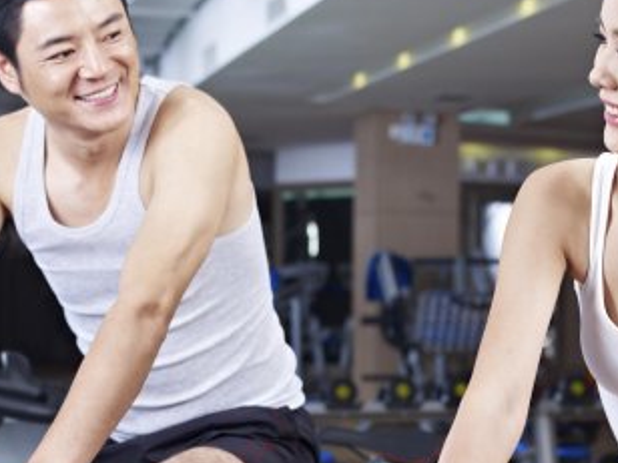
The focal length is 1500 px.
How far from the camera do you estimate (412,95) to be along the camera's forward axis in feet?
41.5

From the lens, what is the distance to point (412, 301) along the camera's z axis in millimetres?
12358

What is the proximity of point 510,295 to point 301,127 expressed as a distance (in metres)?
14.5

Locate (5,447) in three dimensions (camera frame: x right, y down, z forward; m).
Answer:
(-0.48, 0.35, 2.42)

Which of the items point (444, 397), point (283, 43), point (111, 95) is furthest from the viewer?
point (283, 43)

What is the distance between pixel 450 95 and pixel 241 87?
5.78 ft

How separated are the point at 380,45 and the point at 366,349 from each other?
14.1ft

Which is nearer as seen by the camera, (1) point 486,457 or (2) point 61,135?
(1) point 486,457

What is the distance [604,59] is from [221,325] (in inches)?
27.3

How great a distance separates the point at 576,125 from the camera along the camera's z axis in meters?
14.8

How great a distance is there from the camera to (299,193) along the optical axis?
17620 millimetres

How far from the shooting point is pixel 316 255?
17416mm

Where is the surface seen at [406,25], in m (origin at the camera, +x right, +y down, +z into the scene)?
(0.59, -1.24, 9.04)

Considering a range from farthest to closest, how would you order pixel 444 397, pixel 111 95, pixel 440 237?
pixel 440 237, pixel 444 397, pixel 111 95

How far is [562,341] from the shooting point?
12878 millimetres

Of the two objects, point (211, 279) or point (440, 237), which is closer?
point (211, 279)

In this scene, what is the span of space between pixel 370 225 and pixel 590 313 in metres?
12.1

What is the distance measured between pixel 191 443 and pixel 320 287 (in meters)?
13.5

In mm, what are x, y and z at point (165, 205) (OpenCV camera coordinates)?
(-161, -29, 1700)

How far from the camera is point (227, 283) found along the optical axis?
6.18 feet

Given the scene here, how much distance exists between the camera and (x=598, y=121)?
1420 cm

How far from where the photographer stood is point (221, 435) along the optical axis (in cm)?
187

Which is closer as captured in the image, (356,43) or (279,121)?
(356,43)
